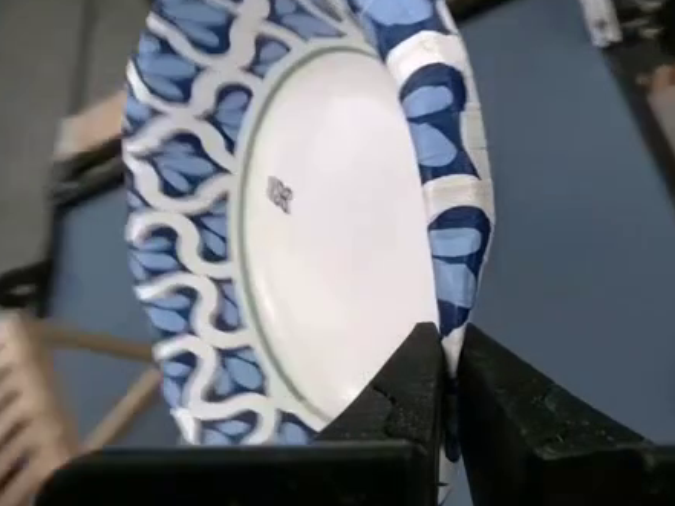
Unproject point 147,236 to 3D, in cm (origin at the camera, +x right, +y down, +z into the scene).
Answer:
(-7.0, -0.6, 19.5)

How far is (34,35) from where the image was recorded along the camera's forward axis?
2975 mm

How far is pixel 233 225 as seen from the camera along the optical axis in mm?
201

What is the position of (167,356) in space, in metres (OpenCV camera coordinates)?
(-0.061, 0.038, 0.188)

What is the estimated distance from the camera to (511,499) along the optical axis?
6.2cm

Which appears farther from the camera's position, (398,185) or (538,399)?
(398,185)

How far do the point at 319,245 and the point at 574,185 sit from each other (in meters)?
0.330

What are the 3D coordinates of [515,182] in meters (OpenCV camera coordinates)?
(0.168, -0.066, 0.450)

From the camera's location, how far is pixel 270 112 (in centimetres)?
18.9

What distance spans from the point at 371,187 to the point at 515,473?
108 millimetres

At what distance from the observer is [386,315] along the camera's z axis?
15.1cm

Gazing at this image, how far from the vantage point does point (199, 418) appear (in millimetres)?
179

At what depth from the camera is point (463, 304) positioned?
3.52 inches

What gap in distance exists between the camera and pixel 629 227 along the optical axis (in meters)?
0.380

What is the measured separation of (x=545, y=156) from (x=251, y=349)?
1.197ft

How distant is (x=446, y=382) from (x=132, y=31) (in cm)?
276.9

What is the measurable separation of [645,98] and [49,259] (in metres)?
0.754

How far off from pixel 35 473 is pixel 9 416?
0.062 meters

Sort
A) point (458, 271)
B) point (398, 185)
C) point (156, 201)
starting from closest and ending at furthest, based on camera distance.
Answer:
point (458, 271)
point (398, 185)
point (156, 201)

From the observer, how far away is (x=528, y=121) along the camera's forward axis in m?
0.472

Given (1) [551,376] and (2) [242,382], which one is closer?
(2) [242,382]

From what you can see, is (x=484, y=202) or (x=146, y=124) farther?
(x=146, y=124)

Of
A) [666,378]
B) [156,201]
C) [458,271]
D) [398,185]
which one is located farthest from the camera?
[666,378]
